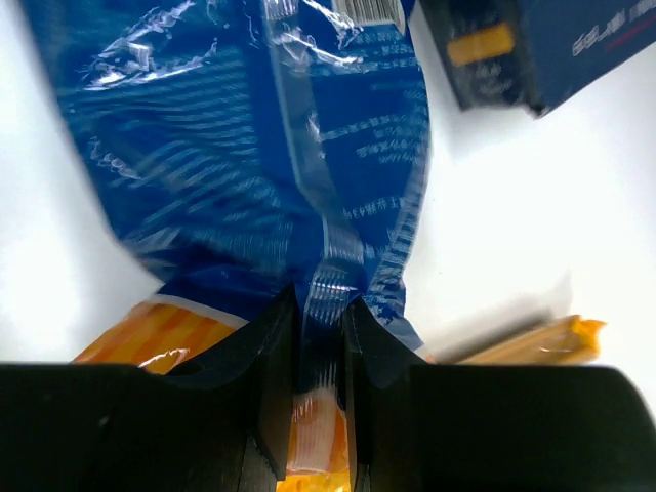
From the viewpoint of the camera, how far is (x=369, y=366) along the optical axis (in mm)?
75

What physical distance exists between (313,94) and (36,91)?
0.126m

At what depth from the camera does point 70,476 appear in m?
0.029

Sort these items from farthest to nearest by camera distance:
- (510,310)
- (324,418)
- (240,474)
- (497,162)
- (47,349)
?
(510,310), (497,162), (47,349), (324,418), (240,474)

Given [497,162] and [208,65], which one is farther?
[497,162]

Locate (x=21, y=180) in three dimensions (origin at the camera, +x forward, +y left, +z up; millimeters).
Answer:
(181, 144, 28)

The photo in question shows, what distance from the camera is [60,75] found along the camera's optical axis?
17.2 cm

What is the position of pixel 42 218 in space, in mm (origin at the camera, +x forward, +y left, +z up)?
(188, 140, 12)

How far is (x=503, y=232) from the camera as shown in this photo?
0.990 ft

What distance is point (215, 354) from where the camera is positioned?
0.274ft

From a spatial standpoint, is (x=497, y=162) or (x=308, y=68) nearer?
(x=308, y=68)

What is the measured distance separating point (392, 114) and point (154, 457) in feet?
0.469

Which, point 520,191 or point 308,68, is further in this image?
point 520,191

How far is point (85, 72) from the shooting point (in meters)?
0.171

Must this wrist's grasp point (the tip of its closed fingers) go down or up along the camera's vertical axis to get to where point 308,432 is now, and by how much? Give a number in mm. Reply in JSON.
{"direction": "down", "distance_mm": 40}

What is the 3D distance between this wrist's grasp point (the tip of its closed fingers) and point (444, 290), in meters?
0.170

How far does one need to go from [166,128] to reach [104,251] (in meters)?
0.076

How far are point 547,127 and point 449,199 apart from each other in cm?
9.3

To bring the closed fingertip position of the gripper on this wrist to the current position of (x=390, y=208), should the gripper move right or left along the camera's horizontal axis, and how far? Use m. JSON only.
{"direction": "right", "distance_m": 0.027}

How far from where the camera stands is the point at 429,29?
23.0 cm

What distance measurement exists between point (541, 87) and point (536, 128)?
0.355 feet

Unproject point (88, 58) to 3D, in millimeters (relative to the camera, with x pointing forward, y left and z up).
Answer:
(169, 106, 78)

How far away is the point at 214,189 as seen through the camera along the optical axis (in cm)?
17.5

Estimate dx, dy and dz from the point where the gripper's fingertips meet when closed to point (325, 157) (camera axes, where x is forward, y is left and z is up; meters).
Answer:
(0.001, -0.001, 0.051)

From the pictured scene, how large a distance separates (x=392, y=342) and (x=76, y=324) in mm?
190

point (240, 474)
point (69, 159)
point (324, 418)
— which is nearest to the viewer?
point (240, 474)

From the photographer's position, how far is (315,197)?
15.2 centimetres
